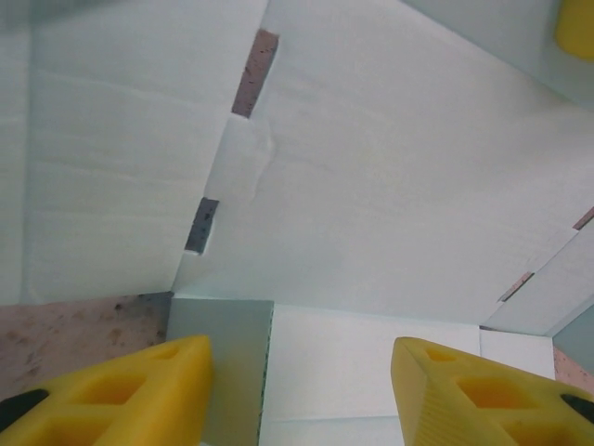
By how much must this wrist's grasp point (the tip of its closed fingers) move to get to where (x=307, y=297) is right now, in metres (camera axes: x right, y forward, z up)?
(0.003, 0.045, 0.005)

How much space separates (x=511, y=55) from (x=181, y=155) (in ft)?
0.28

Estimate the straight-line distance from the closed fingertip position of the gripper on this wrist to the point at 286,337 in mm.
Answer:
43

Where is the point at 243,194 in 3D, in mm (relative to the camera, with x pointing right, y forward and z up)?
(-15, 102, 8)

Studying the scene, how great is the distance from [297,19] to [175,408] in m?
0.08

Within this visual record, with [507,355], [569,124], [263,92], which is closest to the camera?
[263,92]

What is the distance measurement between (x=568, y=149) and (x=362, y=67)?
0.263 ft

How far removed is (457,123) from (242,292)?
87 millimetres

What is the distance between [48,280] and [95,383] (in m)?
0.04

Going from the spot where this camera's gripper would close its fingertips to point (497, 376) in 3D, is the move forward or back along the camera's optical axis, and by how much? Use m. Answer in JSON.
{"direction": "back", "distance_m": 0.024}

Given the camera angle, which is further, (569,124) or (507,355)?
(507,355)

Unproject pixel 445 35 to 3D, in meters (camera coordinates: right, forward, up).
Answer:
(0.035, 0.085, 0.044)

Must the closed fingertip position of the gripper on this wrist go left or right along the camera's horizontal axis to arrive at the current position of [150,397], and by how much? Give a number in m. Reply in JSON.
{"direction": "left", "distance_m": 0.027}

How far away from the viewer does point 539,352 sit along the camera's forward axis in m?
0.20

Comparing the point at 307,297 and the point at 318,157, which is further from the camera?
the point at 307,297

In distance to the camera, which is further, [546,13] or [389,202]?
[389,202]

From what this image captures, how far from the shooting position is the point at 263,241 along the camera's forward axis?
0.377ft

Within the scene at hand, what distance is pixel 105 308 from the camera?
0.384 ft

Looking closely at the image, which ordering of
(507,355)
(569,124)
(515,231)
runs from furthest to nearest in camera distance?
1. (507,355)
2. (515,231)
3. (569,124)

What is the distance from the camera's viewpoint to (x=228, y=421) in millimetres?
87

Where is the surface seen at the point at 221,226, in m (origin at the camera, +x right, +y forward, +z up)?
(-0.022, 0.108, -0.001)

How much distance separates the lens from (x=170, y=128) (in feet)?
0.27

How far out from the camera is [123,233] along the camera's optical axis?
0.310 feet

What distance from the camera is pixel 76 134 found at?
7.6 centimetres

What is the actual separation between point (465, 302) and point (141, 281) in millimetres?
134

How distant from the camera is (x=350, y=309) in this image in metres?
0.15

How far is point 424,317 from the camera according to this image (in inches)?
6.38
